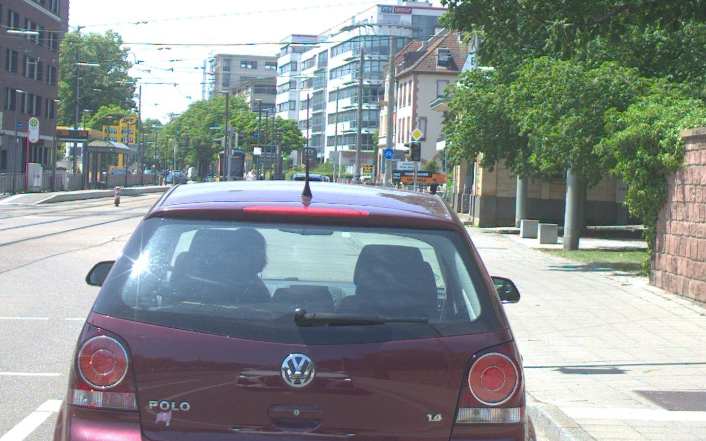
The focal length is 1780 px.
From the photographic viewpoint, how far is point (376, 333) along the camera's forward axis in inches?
220

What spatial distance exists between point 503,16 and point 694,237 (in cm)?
875

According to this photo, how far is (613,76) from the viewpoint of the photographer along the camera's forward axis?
126 ft

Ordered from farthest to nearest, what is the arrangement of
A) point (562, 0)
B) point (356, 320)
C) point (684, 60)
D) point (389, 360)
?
1. point (684, 60)
2. point (562, 0)
3. point (356, 320)
4. point (389, 360)

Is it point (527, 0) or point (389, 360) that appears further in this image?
point (527, 0)

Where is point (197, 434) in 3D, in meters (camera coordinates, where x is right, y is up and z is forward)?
(-0.48, -0.66, 5.53)

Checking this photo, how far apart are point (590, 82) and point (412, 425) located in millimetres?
34530

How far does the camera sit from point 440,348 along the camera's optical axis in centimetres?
562

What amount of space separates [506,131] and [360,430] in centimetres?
4817

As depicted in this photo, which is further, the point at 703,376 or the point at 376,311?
the point at 703,376

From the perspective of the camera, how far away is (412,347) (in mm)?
5554

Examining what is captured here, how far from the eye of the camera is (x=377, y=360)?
5.63 metres

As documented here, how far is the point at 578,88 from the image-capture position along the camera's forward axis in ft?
137

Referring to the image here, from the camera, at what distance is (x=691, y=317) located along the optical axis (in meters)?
19.3

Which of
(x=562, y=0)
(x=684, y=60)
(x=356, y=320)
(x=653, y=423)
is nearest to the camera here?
(x=356, y=320)

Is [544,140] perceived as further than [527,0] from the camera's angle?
Yes

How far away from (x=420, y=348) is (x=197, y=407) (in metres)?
0.72

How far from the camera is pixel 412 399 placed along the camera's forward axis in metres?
5.56

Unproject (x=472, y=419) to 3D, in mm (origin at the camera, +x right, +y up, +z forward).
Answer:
(376, -624, 5636)

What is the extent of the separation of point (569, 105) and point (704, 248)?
1988cm

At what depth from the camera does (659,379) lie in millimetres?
13694

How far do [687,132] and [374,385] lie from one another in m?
16.9

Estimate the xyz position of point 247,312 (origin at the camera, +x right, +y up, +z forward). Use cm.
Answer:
(-35, -30, 597)
